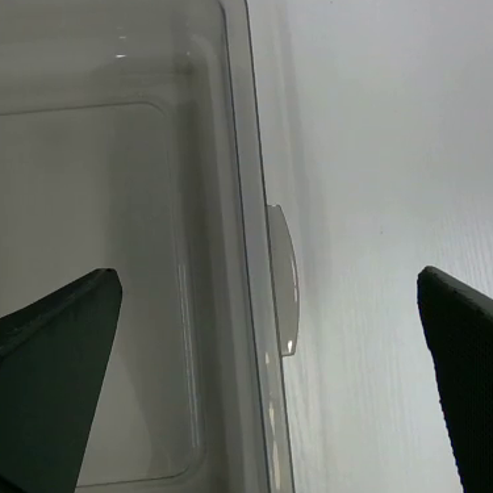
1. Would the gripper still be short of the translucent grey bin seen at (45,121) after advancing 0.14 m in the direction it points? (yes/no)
yes
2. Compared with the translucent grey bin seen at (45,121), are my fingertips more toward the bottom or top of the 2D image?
bottom
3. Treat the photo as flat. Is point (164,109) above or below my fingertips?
above
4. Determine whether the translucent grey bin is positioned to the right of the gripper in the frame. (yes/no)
no
